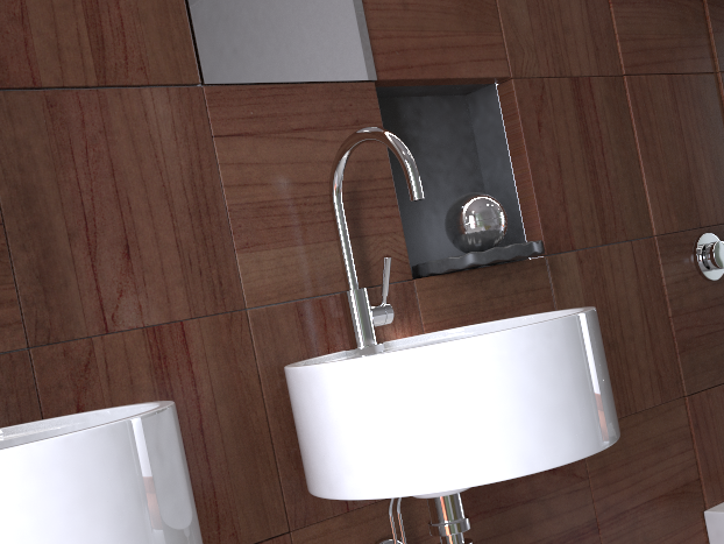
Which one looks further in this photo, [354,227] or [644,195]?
[644,195]

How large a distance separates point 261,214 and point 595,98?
0.81m

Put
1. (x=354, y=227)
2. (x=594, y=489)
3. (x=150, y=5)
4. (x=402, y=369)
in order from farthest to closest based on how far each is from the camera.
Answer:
1. (x=594, y=489)
2. (x=354, y=227)
3. (x=150, y=5)
4. (x=402, y=369)

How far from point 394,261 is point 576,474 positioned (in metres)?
0.53

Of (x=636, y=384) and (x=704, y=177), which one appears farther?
(x=704, y=177)

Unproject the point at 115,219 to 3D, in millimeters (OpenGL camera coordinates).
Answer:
(-320, 68, -1337)

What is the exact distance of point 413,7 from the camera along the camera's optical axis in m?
1.73

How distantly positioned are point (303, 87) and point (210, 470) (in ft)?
1.92

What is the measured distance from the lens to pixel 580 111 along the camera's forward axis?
1.95 metres

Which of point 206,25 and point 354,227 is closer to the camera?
point 206,25

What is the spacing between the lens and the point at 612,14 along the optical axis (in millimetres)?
2047

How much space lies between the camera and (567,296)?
185 cm

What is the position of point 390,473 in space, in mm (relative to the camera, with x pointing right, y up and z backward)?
(33, -232, -1180)

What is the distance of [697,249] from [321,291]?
93 centimetres

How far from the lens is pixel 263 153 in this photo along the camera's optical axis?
150 cm

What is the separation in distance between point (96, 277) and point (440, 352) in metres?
0.46

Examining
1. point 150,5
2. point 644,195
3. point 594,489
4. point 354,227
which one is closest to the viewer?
point 150,5

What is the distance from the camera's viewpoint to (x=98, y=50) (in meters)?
1.36

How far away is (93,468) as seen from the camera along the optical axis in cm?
84

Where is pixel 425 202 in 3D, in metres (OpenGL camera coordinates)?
(0.11, 0.12, -1.83)

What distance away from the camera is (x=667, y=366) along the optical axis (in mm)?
2001

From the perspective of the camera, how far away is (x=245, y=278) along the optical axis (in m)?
1.44

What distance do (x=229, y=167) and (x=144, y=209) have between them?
0.15 metres
